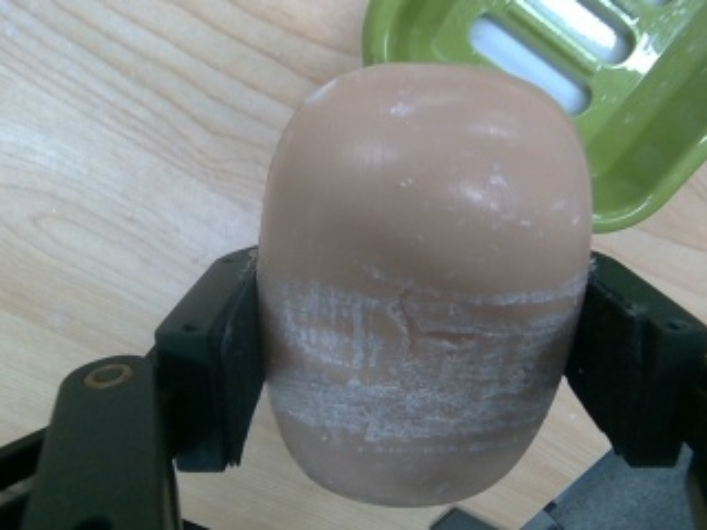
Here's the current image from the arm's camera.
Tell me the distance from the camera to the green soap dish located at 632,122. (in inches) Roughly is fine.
~5 inches

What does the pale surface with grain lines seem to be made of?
It seems to be made of wood or a wood-look laminate.

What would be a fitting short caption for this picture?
Gripper holding a scuffed tan object

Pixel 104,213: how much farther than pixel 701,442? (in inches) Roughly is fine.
~4 inches

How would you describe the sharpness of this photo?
It is a bit soft and grainy, though the main object is still clear.

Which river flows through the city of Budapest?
The Danube flows through Budapest.

